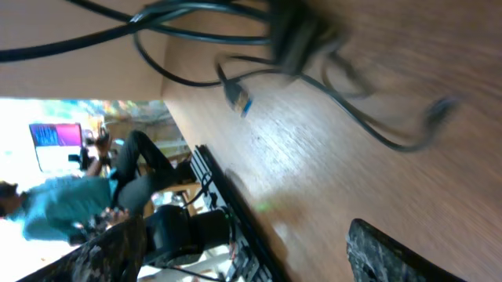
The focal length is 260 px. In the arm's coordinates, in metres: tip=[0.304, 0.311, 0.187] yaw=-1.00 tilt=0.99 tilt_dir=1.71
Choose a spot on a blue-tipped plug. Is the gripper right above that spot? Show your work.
Blue-tipped plug: pixel (241, 103)
Where the gripper would land: (443, 173)
Gap right in the picture ≈ -0.306 m
Gap up in the picture ≈ 0.077 m
Picture right, in the arm's axes = (cos(yaw), sin(yaw)) = (cos(-1.00), sin(-1.00)) = (0.540, -0.841)
Picture up, in the arm's axes = (-sin(yaw), cos(yaw)) = (0.841, 0.540)
Move = gap right × picture right + gap up × picture up = -0.306 × (0.540, -0.841) + 0.077 × (0.841, 0.540) = (-0.100, 0.299) m
Target = tip + move = (0.304, 0.311) + (-0.100, 0.299) = (0.204, 0.610) m
Length of the move = √((-0.100)² + 0.299²) = 0.315 m
Lined up (within 0.02 m)? 0.315 ≥ 0.02, so no
